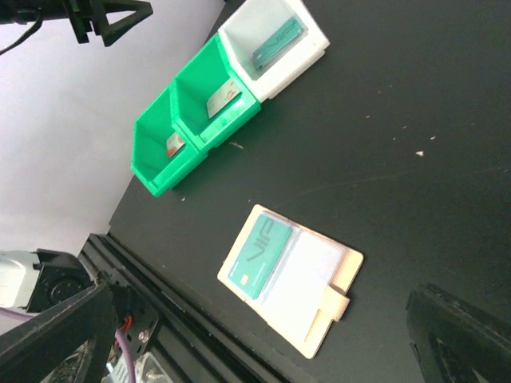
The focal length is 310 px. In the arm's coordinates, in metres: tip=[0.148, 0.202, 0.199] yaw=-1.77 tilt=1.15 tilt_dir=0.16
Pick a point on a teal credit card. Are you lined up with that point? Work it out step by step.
Teal credit card: at (268, 235)
Where the gripper would land, going straight down: (429, 353)
Error right in the image ≈ -0.134 m
Error up in the image ≈ 0.129 m
Image right, in the arm's axes = (cos(yaw), sin(yaw)) = (cos(-1.77), sin(-1.77)) = (-0.198, -0.980)
Image up, in the arm's axes = (-sin(yaw), cos(yaw)) = (0.980, -0.198)
Move = error right · image right + error up · image up = -0.134 · (-0.198, -0.980) + 0.129 · (0.980, -0.198) = (0.153, 0.106) m
Target = tip + move = (0.148, 0.202) + (0.153, 0.106) = (0.301, 0.308) m
Length of the move = √(0.153² + 0.106²) = 0.186 m
Lined up (within 0.02 m)? 0.186 ≥ 0.02, so no
